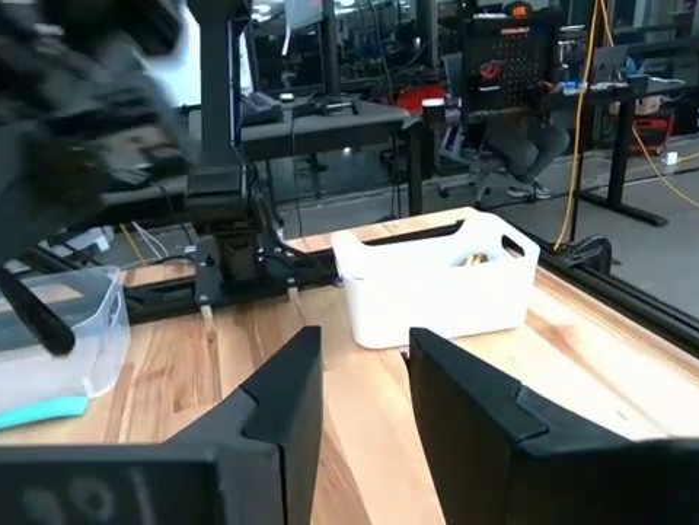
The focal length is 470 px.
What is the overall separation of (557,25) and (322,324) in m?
2.184

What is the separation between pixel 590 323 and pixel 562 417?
47.2 cm

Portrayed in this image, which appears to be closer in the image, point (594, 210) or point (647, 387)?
point (647, 387)

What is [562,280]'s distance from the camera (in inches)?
22.33

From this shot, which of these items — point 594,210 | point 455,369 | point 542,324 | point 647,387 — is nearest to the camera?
point 455,369

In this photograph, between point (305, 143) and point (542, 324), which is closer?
point (542, 324)

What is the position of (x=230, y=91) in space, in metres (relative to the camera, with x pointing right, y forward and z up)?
(-0.135, 0.529, 0.195)

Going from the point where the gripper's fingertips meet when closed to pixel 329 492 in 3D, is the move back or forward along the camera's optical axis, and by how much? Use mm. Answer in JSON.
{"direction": "forward", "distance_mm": 214}

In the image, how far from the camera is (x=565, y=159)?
3.510 meters

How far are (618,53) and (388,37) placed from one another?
1431mm

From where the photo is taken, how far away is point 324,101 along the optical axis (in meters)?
1.045

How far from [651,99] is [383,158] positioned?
7.126 feet

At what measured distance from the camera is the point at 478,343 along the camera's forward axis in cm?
47.0

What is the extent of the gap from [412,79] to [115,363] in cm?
238.1

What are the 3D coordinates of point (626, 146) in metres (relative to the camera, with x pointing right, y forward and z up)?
(1.709, 2.979, 0.715)

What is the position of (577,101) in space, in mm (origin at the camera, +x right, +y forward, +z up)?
(1095, 2316, 776)

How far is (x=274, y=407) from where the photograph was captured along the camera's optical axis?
6.7cm

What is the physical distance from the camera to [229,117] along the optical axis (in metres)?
0.525

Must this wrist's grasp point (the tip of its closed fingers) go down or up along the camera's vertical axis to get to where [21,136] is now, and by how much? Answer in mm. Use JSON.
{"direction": "up", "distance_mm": 82}

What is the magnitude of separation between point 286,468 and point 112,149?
23.1 cm

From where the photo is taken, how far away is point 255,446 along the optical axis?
54 mm

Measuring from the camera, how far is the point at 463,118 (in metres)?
2.187

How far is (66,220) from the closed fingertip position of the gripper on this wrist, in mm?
216

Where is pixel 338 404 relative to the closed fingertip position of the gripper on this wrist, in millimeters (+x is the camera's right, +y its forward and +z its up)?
(-15, 295, -103)

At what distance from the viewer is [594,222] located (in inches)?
114.60

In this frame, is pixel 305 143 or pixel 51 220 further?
pixel 305 143

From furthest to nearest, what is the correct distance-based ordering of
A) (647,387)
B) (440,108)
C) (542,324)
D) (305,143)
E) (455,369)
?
(440,108) → (305,143) → (542,324) → (647,387) → (455,369)
